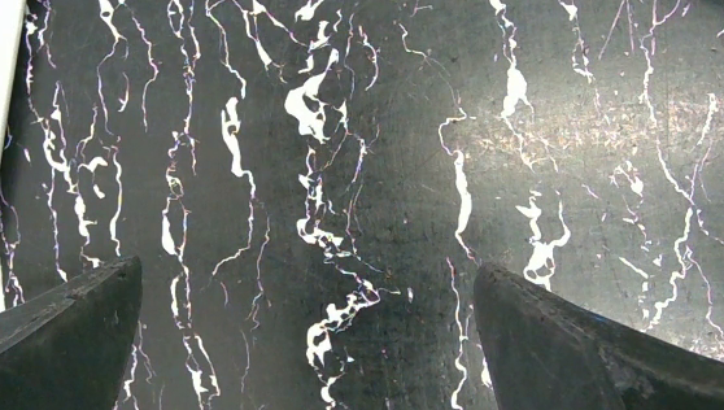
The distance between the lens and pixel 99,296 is 117 mm.
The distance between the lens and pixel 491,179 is 334 mm.
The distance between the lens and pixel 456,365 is 339 mm.
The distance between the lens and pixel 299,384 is 359 mm.
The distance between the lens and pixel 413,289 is 344 mm.
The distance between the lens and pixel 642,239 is 319 mm.
